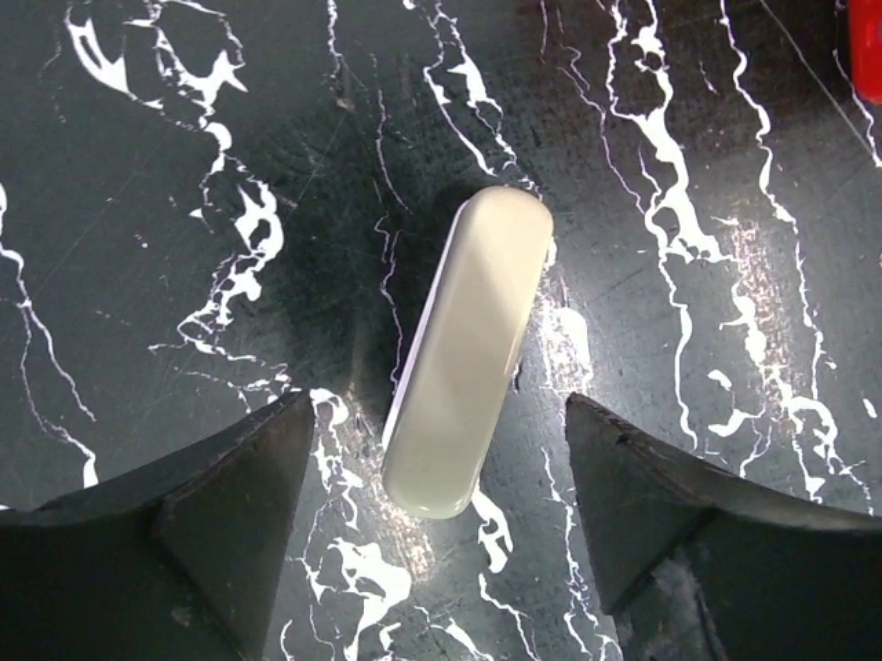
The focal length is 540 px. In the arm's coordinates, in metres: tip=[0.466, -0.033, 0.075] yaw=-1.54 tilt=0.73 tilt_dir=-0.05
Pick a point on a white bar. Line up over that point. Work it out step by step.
White bar: at (460, 364)
Where the gripper would land: (433, 394)
Gap right in the picture ≈ 0.008 m
Gap up in the picture ≈ 0.009 m
Picture right, in the arm's axes = (cos(yaw), sin(yaw)) = (cos(-1.54), sin(-1.54)) = (0.031, -1.000)
Picture up, in the arm's axes = (-sin(yaw), cos(yaw)) = (1.000, 0.031)
Move = gap right × picture right + gap up × picture up = 0.008 × (0.031, -1.000) + 0.009 × (1.000, 0.031) = (0.009, -0.008) m
Target = tip + move = (0.466, -0.033) + (0.009, -0.008) = (0.475, -0.041) m
Distance to move = √(0.009² + (-0.008)²) = 0.012 m
Lined up to begin with (within 0.02 m)? 0.012 < 0.02, so yes
